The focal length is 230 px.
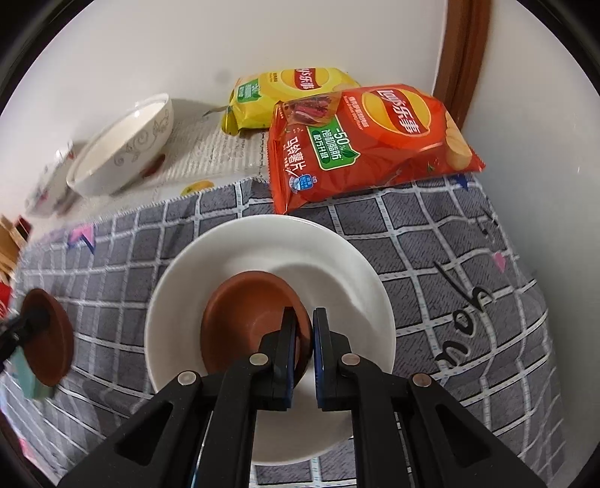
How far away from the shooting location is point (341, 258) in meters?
0.112

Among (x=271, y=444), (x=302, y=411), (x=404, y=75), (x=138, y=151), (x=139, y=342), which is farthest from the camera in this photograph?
(x=404, y=75)

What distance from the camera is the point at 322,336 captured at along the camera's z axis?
0.303 ft

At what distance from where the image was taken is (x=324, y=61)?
267 millimetres

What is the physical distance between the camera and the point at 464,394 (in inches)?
4.36

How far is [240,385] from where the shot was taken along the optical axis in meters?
0.063

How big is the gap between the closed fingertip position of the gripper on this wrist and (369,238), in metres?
0.084

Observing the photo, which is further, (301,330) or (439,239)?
(439,239)

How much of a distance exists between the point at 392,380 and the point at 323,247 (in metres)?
0.071

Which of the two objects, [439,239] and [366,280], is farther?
[439,239]

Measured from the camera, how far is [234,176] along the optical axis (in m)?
0.208

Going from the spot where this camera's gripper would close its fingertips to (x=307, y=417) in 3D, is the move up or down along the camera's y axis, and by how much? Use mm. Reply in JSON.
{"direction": "down", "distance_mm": 46}

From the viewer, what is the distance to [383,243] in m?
0.172

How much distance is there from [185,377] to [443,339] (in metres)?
0.147

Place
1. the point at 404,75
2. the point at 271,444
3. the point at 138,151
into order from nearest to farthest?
1. the point at 271,444
2. the point at 138,151
3. the point at 404,75

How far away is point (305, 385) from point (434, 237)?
14.9cm

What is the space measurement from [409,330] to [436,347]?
23mm

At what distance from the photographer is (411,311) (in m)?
0.142

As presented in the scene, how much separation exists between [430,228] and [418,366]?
0.115 metres

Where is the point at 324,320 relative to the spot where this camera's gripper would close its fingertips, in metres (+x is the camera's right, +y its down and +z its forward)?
(0.008, -0.007, -0.026)

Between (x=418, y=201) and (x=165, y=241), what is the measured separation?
234mm

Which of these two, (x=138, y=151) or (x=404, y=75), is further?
(x=404, y=75)

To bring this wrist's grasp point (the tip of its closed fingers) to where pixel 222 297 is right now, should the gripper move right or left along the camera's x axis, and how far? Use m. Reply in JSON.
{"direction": "left", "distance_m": 0.047}

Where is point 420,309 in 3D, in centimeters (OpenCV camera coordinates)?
(7.9, 3.7, 14.2)

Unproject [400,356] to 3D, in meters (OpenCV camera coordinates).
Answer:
(0.060, 0.064, 0.128)

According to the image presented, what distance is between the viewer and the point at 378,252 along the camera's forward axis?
6.58 inches

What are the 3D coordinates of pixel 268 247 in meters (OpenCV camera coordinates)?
(-0.020, -0.005, 0.128)
